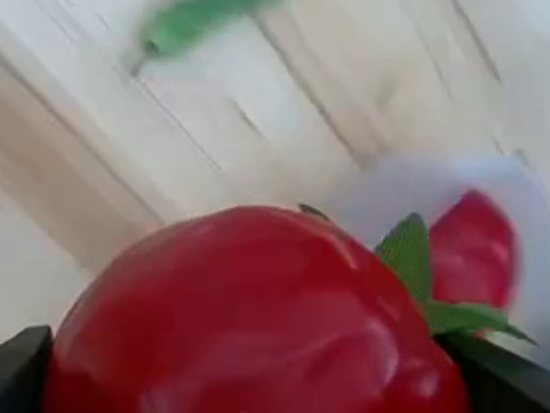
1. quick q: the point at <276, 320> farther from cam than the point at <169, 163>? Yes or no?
no
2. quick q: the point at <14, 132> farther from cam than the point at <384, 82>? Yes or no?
no
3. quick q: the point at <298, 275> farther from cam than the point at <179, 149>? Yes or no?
no
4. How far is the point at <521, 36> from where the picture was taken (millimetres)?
297mm from the camera.
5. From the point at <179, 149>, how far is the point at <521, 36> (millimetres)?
It's about 157mm.
